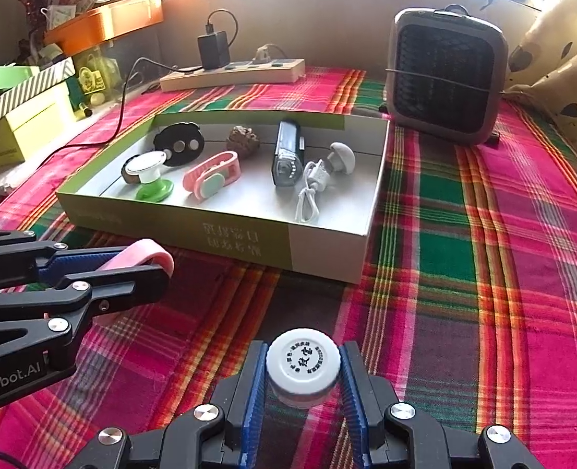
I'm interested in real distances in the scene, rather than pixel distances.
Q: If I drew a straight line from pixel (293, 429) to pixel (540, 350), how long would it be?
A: 5.4 inches
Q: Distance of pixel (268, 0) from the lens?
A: 20.8 inches
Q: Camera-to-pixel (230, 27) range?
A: 23.0 inches
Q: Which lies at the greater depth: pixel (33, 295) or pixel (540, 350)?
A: pixel (540, 350)
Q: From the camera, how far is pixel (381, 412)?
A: 2.9 inches
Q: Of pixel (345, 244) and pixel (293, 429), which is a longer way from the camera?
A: pixel (345, 244)
